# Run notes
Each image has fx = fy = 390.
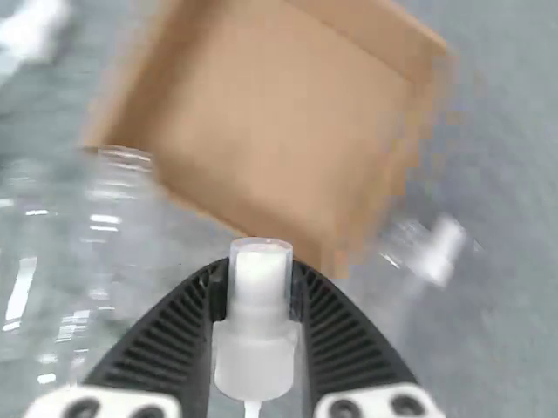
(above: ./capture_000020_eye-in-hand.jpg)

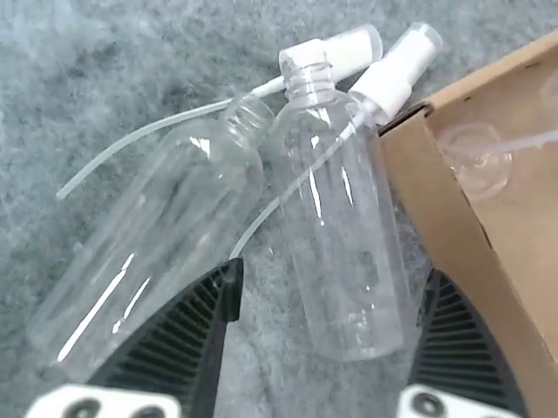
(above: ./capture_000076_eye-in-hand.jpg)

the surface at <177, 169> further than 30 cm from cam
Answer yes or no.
No.

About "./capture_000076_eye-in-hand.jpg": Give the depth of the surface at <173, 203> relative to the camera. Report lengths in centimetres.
17.1 cm.

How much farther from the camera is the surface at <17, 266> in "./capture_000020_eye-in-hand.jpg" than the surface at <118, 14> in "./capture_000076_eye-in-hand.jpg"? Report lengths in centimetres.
7.0 cm.

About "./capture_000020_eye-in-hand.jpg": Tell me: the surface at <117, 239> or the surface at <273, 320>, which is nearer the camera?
The surface at <273, 320>.

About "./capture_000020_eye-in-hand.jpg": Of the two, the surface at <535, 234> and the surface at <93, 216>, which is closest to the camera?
The surface at <93, 216>.

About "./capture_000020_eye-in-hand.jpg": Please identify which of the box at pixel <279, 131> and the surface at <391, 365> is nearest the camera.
The surface at <391, 365>.

